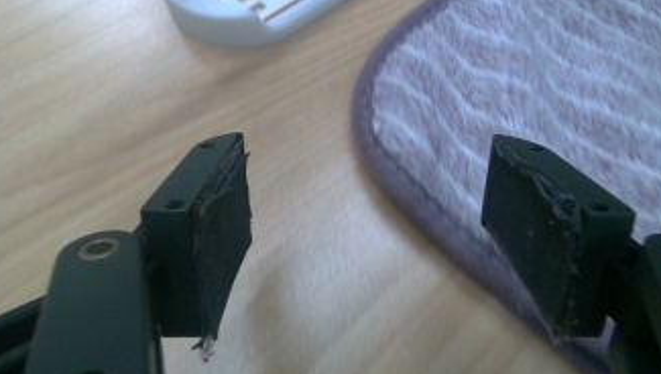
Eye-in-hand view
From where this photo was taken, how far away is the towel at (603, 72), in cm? approximately 16cm
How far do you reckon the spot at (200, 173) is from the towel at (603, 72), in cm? approximately 15cm
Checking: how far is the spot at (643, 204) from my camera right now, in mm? approximately 135mm
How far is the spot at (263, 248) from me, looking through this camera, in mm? approximately 137mm
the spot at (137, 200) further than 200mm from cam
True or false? false
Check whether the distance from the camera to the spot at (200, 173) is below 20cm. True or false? true
